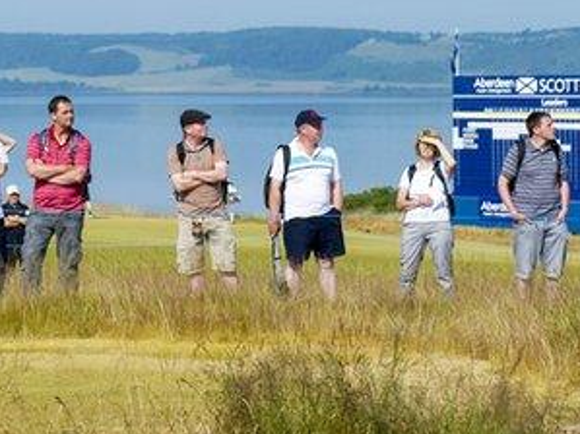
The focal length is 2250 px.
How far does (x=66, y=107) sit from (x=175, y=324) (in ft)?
9.39

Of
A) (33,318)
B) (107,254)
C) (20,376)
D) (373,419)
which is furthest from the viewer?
(107,254)

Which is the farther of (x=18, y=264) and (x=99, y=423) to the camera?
(x=18, y=264)

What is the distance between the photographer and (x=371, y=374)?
39.9ft

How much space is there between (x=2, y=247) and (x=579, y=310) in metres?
6.00

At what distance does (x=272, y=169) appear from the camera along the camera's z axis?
18.8 meters

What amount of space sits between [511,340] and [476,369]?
0.51m

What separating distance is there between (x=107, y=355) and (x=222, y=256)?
9.90ft

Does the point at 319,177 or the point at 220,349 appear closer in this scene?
the point at 220,349

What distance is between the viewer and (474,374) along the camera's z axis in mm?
13875

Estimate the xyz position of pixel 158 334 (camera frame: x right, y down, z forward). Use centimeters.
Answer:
(-97, 87, 1659)

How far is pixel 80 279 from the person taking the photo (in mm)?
18478

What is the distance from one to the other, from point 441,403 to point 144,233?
25.7 metres

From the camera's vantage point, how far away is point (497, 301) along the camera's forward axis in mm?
16720

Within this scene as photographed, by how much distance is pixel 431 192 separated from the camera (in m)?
18.6

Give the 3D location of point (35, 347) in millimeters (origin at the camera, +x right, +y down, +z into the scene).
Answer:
(-1806, 932, 15936)

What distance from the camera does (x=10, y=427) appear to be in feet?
40.4

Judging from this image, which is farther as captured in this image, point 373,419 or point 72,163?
point 72,163

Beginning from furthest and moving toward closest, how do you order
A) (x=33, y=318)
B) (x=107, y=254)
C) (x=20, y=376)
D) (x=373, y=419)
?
1. (x=107, y=254)
2. (x=33, y=318)
3. (x=20, y=376)
4. (x=373, y=419)

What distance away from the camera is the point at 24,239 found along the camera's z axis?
19330 mm

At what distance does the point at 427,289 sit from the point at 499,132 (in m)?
20.1

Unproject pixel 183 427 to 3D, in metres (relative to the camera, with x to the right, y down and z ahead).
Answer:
(-0.57, 1.12, 11.92)

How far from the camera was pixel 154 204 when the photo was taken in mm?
74876
